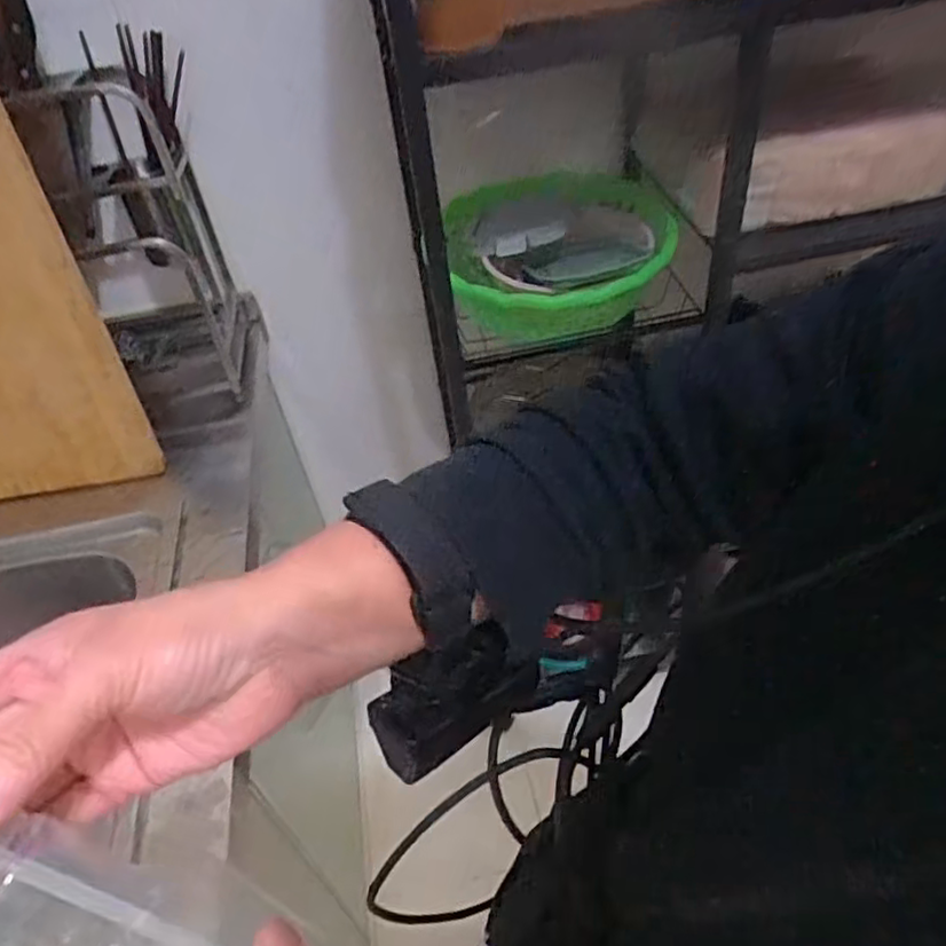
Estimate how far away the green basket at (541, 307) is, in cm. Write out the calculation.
Endpoints: (447, 253), (675, 253)
Physical size ≈ 27.6 cm
Apparent size = 675 − 447 = 228 px
Focal length ≈ 740 px
Depth = focal length × physical size / apparent size = 740 × 27.6 / 228 = 89.6 cm
